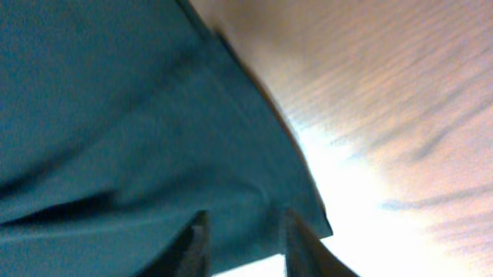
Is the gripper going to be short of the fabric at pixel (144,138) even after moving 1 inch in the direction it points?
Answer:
yep
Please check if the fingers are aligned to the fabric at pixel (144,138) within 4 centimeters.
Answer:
nope
